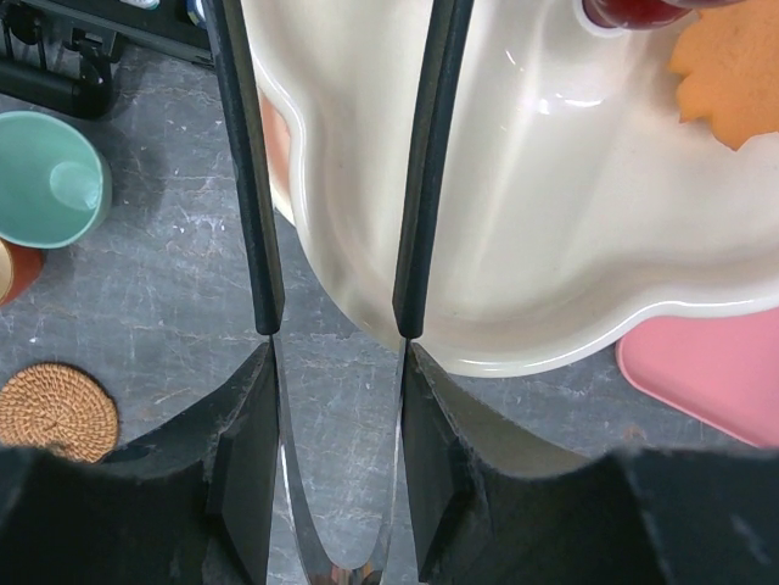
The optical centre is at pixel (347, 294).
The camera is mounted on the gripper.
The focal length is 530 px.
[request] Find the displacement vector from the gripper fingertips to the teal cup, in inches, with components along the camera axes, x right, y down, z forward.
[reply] [-8.9, -4.3, 8.9]
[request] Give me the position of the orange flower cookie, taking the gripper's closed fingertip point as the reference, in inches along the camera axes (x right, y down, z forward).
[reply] [4.2, -3.0, -0.7]
